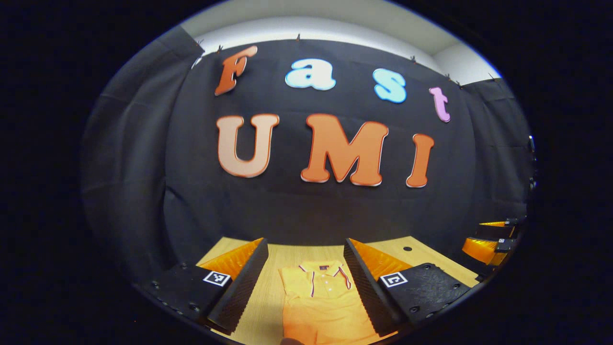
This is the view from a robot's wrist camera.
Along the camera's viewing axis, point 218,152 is 25 inches out.
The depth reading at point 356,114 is 24 inches.
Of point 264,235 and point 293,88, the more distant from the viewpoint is point 264,235.
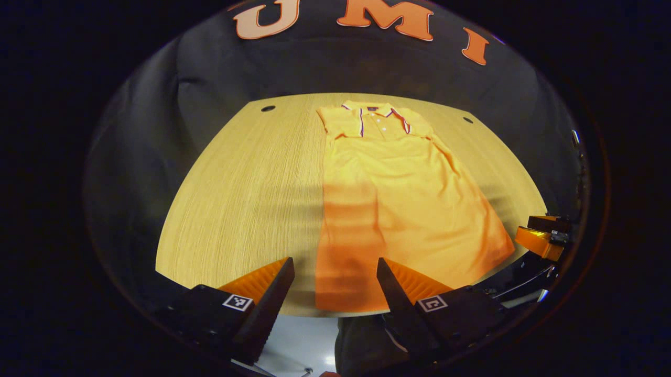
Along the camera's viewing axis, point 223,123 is 24 inches out.
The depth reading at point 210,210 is 10 inches.
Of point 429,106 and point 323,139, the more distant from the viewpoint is point 429,106.
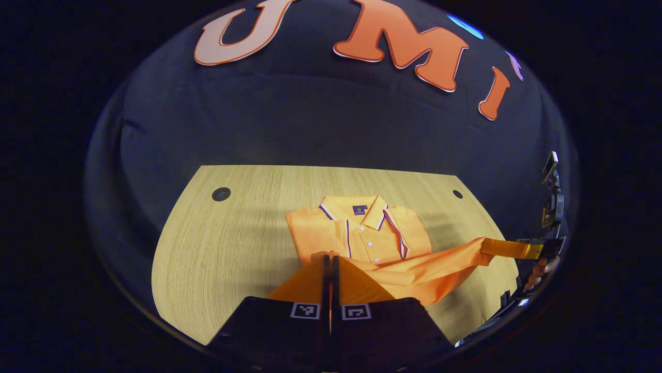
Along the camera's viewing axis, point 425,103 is 14 inches out.
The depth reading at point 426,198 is 19 inches.
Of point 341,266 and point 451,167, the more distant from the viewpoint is point 451,167.
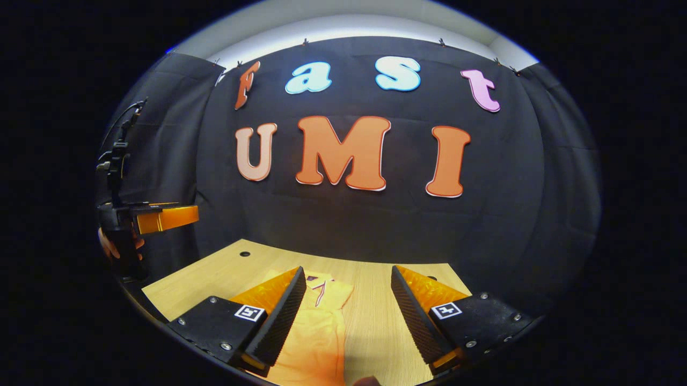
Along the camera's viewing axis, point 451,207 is 23 inches out.
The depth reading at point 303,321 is 13 inches.
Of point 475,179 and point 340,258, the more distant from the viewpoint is point 340,258.
